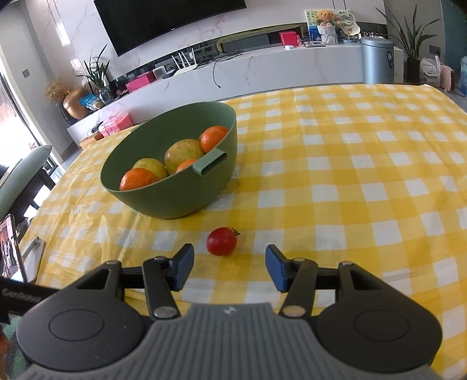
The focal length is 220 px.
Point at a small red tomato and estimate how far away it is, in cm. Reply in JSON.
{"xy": [221, 243], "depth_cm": 20.7}
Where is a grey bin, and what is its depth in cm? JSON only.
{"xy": [376, 50], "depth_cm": 91.9}
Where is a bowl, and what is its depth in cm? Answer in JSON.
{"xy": [185, 191], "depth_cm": 22.0}
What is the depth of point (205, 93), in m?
1.60
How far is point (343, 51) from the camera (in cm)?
116.3
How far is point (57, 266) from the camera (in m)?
0.27
